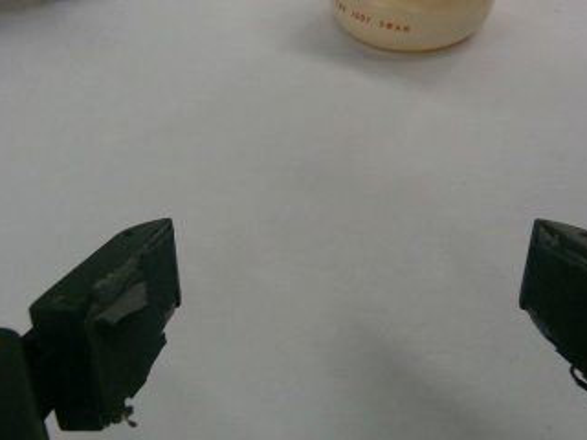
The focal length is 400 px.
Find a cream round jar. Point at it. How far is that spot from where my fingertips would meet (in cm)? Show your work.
Where the fingertips would meet: at (342, 250), depth ≈ 11.2 cm
Cream round jar: at (398, 24), depth ≈ 22.6 cm
Forward = object depth - fingertip depth = 22.6 - 11.2 = 11.4 cm
Right of the fingertips ≈ 4.2 cm
Down from the fingertips ≈ -12.0 cm
Total distance = √(forward² + right² + down²) = √(11.4² + 4.2² + (-12.0)²) = 17.1 cm
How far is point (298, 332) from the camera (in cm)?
14.5
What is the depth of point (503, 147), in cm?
19.4
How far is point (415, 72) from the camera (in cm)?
23.3
